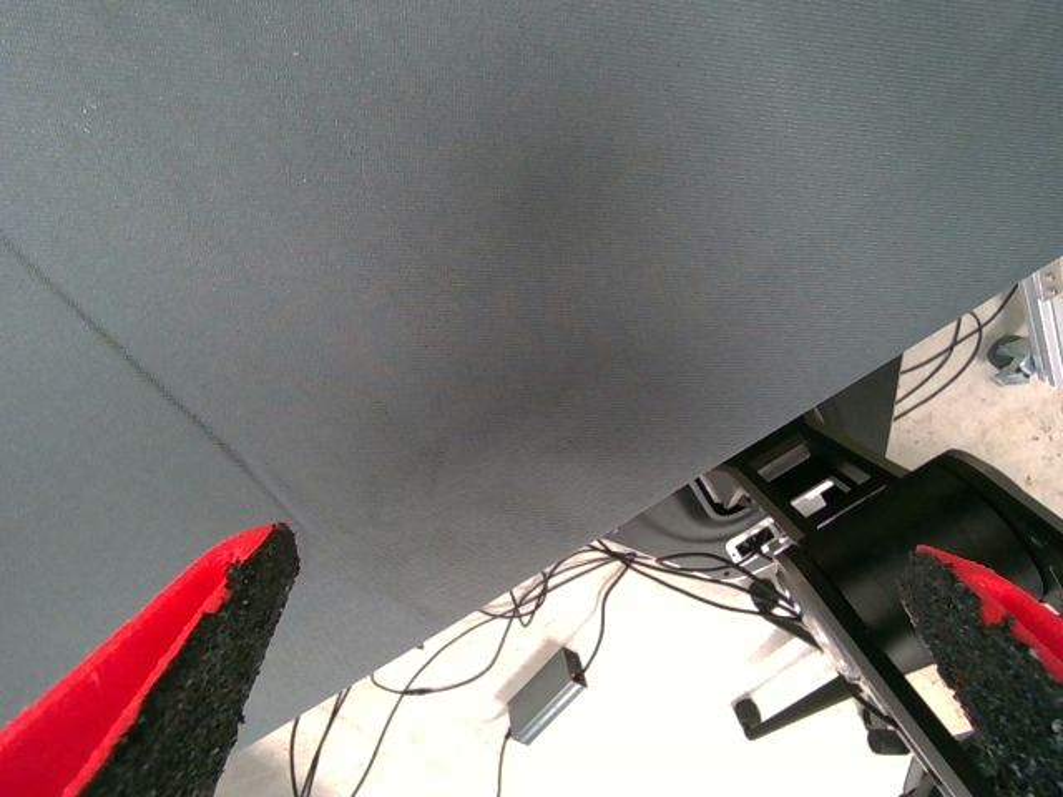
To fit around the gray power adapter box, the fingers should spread 9.4 cm.
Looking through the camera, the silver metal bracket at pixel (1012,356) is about 132.6 cm away.
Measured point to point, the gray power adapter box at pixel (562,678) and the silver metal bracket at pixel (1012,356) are 116.4 cm apart.
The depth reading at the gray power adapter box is 139.5 cm.
